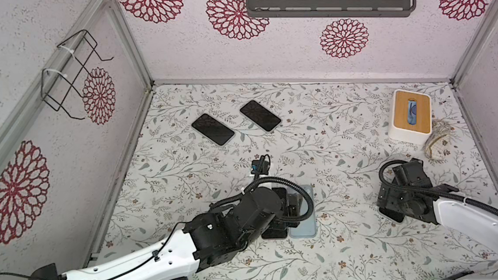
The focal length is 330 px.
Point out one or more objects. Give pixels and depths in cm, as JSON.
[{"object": "white wooden-top tissue box", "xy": [412, 111], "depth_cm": 110.5}]
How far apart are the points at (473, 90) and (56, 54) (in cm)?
131.9
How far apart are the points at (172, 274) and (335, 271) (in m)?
0.45
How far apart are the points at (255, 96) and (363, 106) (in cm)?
39.0
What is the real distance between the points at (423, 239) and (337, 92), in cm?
56.3
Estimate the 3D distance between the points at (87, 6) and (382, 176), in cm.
91.1
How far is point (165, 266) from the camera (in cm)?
49.3
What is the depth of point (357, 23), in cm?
109.9
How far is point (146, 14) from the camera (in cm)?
104.8
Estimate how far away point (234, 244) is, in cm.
57.1
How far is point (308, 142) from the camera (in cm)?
107.1
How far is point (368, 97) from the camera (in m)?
1.19
